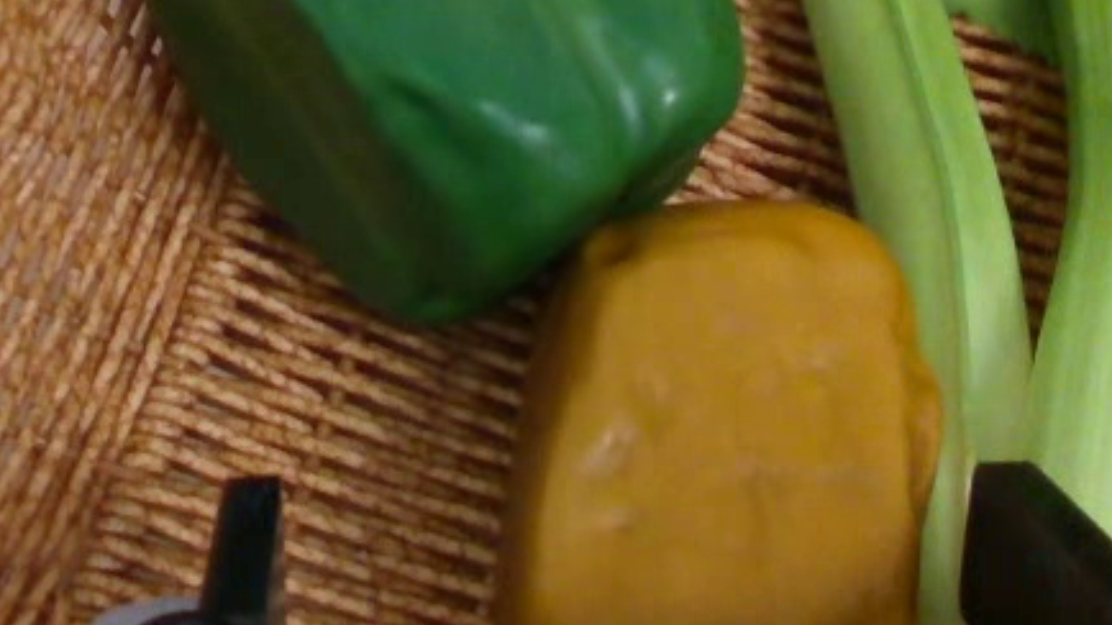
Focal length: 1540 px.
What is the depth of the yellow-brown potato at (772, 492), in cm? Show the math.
Actual size ≈ 5.0 cm
Edge pixels: (513, 472), (926, 505)
Size in pixels = √((926 - 513)² + (505 - 472)²) = 414 px
Depth = focal length × actual size / size in pixels = 1540 × 5.0 / 414 = 18.6 cm
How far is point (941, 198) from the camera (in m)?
0.235
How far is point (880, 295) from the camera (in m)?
0.200
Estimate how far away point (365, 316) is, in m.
0.245
